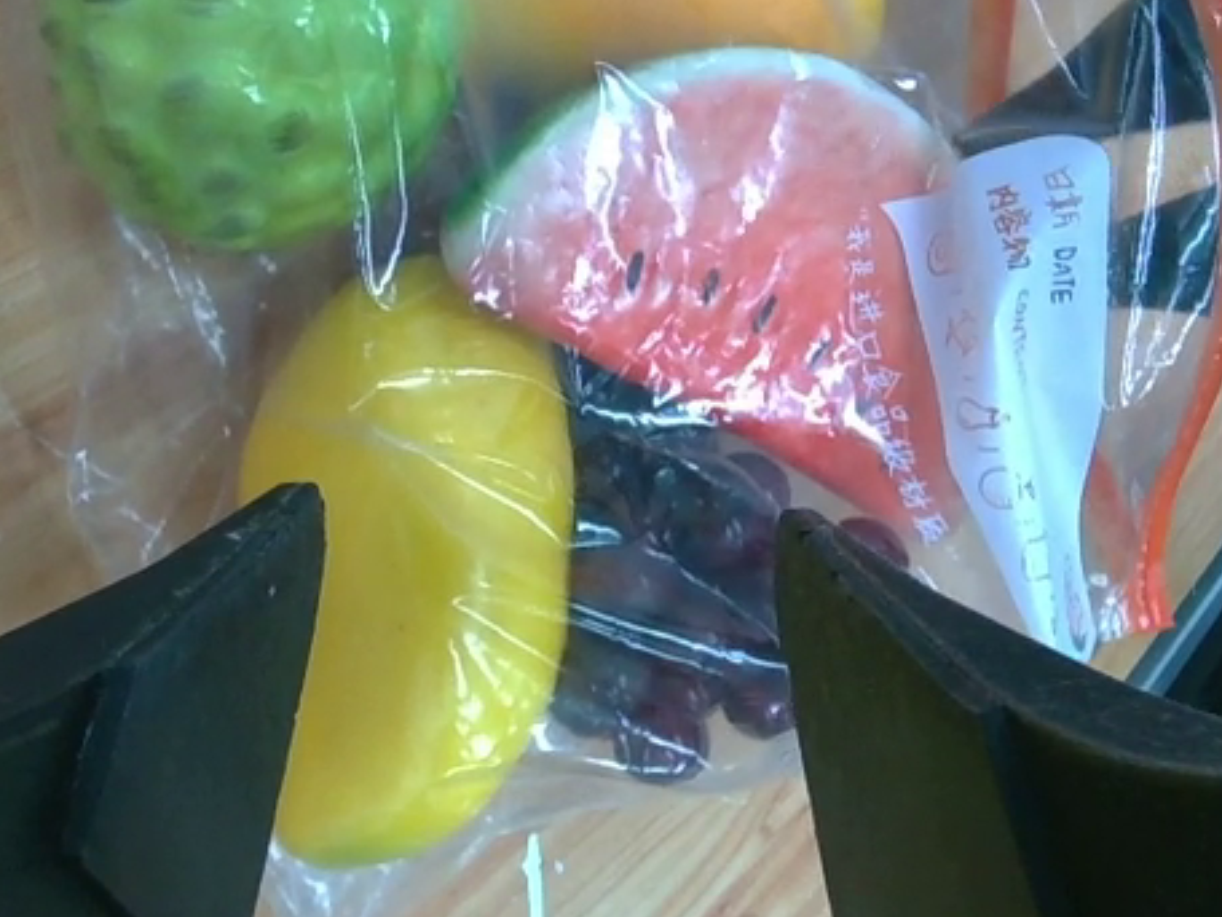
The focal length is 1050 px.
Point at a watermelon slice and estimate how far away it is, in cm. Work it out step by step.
Position in the image: (684, 231)
Opposite edges: (686, 403), (862, 74)
Size in the image = √((862 - 686)² + (403 - 74)²) = 373 px
Physical size ≈ 7.2 cm
Distance from the camera = focal length × physical size / size in the image = 1050 × 7.2 / 373 = 20.3 cm
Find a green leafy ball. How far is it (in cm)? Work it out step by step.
Position in the image: (250, 6)
Opposite edges: (44, 36), (459, 36)
Size in the image = 459 - 44 = 415 px
Physical size ≈ 6.9 cm
Distance from the camera = focal length × physical size / size in the image = 1050 × 6.9 / 415 = 17.5 cm
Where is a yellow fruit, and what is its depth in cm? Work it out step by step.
Position in the image: (411, 406)
Opposite edges: (385, 305), (448, 835)
Size in the image = √((448 - 385)² + (835 - 305)²) = 534 px
Physical size ≈ 9.6 cm
Distance from the camera = focal length × physical size / size in the image = 1050 × 9.6 / 534 = 18.9 cm
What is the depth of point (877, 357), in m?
0.204
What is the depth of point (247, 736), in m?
0.116
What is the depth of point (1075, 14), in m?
0.211
